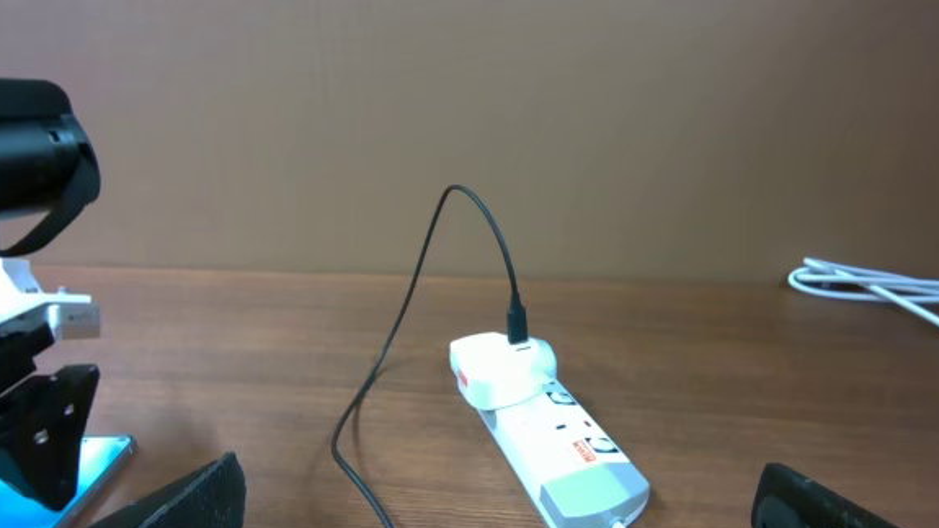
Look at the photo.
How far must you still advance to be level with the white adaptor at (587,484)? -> Roughly 6.5 in ahead of the tips.
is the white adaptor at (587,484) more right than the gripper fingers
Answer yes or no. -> Yes
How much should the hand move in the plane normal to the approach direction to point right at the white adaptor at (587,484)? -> The gripper should go 2.0 in right and 6.4 in down.
